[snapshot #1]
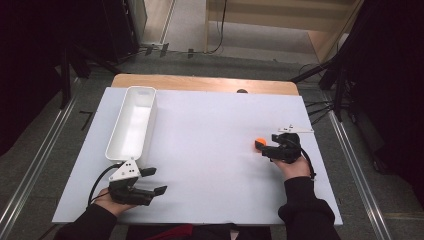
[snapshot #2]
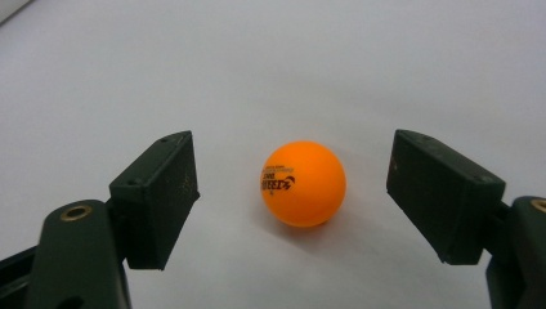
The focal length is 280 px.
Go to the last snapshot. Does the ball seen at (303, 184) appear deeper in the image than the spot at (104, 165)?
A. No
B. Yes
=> A.
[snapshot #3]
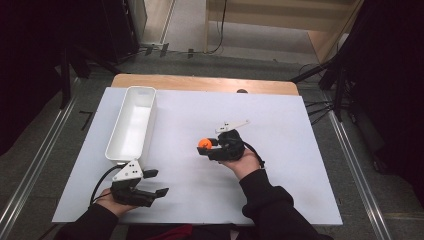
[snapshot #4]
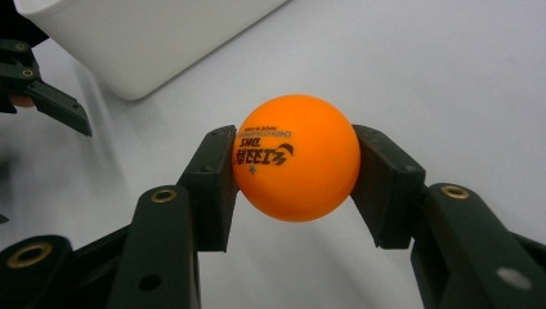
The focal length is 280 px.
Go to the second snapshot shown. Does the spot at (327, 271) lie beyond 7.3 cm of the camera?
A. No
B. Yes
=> B.
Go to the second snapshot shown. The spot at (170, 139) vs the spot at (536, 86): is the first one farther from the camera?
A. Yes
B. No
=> B.
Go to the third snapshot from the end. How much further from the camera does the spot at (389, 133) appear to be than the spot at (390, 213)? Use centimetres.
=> 2.2 cm
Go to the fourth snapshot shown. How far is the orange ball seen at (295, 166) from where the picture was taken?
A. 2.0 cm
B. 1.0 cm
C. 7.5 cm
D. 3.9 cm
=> C.
